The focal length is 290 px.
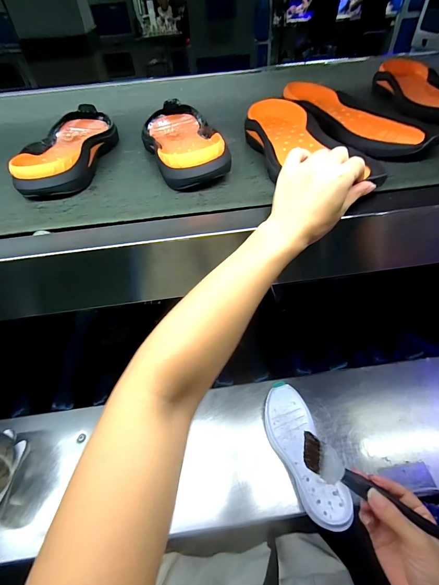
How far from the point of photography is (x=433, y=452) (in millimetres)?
531

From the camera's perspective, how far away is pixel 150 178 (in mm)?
437

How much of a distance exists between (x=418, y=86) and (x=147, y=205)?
1.967 ft

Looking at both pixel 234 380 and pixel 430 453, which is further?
pixel 234 380

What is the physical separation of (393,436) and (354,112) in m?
0.59

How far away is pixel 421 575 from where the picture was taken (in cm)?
26.9

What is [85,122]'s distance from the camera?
0.57 meters

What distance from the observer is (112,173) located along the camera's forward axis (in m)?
0.45

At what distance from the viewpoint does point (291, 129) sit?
46.9 cm

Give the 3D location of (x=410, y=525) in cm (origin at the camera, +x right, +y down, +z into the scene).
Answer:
(18.5, 22.7, 28.3)

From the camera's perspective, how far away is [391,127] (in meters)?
0.46

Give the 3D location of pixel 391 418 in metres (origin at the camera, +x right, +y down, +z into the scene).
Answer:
(0.342, 0.250, 0.579)

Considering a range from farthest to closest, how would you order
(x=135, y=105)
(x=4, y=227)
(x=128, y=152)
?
1. (x=135, y=105)
2. (x=128, y=152)
3. (x=4, y=227)

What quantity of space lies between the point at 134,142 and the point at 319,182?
1.320 ft

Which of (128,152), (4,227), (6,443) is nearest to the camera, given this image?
(4,227)

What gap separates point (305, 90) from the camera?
1.717ft

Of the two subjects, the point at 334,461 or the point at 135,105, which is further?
the point at 135,105

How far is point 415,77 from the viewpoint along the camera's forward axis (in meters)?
0.59

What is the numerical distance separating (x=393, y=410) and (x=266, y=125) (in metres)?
0.59

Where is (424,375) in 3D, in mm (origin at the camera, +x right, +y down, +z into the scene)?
(445, 179, 632)

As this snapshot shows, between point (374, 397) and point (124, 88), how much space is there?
3.163 feet

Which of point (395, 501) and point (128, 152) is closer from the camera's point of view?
point (395, 501)

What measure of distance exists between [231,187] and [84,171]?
21.1 centimetres
